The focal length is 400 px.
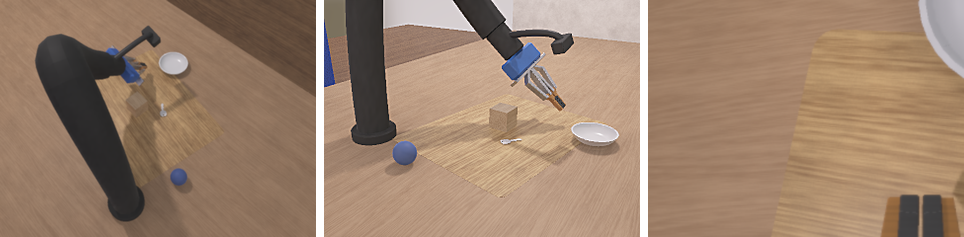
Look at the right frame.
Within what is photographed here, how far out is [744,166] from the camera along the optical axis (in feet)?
0.71

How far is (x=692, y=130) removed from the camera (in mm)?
239

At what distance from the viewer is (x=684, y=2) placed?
0.861 feet

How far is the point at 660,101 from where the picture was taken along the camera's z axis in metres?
0.25

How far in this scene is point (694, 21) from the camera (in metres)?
0.26
